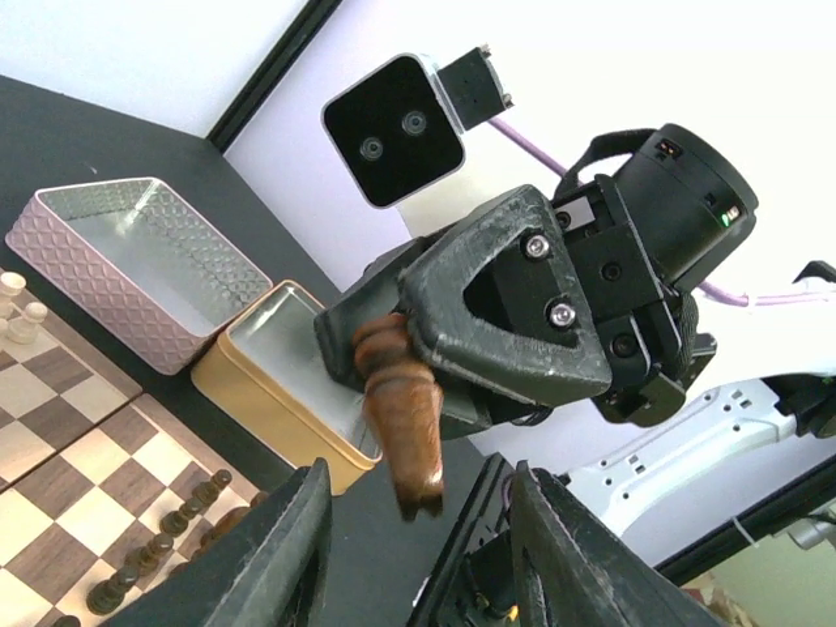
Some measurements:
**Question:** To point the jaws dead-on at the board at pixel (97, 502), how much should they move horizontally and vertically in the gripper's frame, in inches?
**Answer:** You'd move 7.3 inches left and 5.8 inches down.

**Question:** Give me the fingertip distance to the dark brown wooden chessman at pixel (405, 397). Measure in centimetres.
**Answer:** The gap is 1.9 centimetres.

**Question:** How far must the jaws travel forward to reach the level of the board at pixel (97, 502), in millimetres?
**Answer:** Roughly 140 millimetres ahead of the tips.

